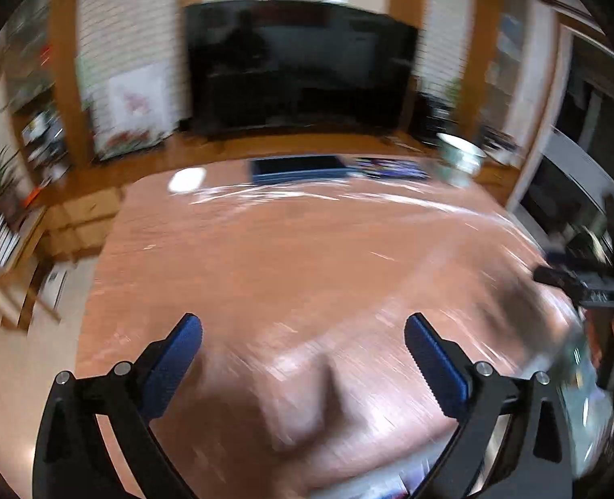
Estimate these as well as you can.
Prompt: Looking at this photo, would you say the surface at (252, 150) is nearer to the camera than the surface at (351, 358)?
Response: nope

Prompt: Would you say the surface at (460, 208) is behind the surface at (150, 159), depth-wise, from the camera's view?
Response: nope

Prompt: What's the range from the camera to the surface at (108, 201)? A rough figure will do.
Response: 97 centimeters

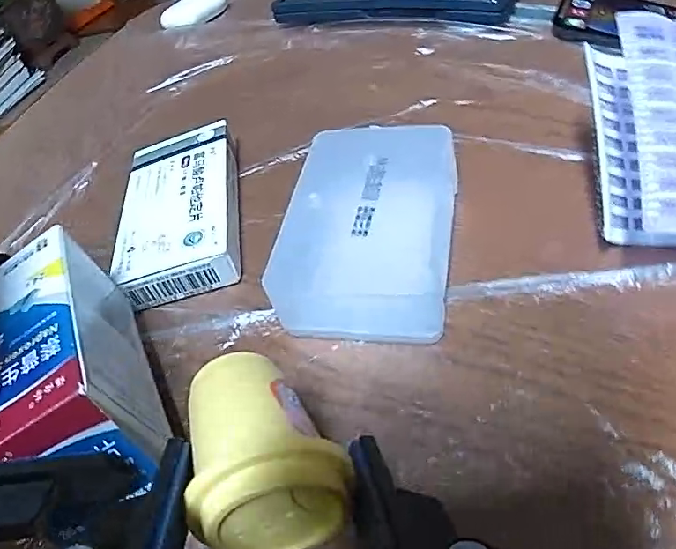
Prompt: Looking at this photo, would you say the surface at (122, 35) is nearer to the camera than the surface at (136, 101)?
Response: nope

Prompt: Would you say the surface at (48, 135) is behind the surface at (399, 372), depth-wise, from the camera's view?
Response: yep

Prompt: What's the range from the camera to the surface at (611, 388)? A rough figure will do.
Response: 14 centimeters

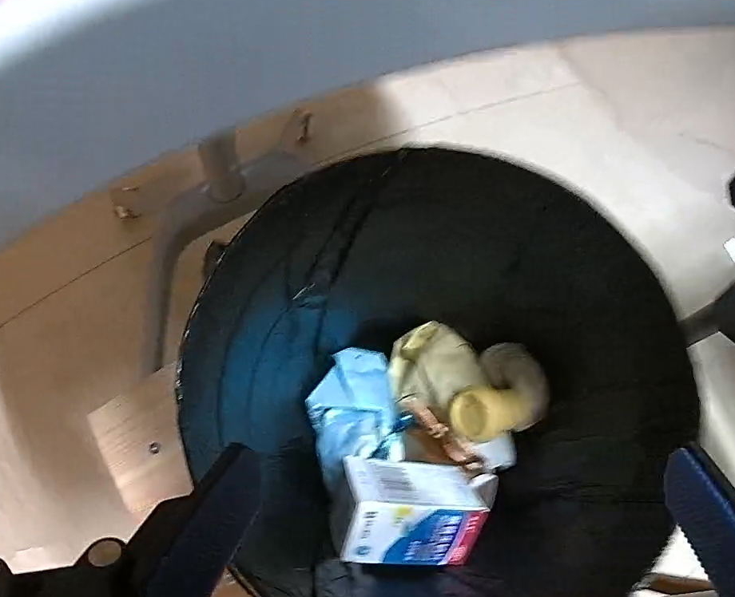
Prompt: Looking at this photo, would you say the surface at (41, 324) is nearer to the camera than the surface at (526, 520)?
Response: nope

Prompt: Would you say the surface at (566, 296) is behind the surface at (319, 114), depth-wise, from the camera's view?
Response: nope

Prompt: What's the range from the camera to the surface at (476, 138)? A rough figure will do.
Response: 110 centimeters

